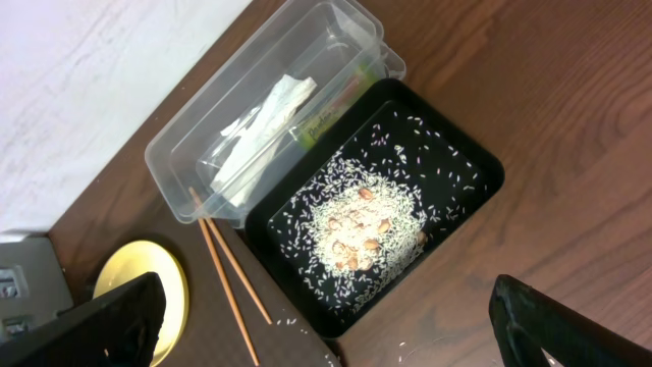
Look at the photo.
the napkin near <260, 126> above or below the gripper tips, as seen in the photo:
Above
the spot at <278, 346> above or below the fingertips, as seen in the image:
Below
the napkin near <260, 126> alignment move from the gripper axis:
Left 94 mm and down 55 mm
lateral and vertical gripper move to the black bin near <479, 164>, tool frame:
Right 175 mm and down 66 mm
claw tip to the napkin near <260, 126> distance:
412 mm
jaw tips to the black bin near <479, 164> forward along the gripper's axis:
277 mm
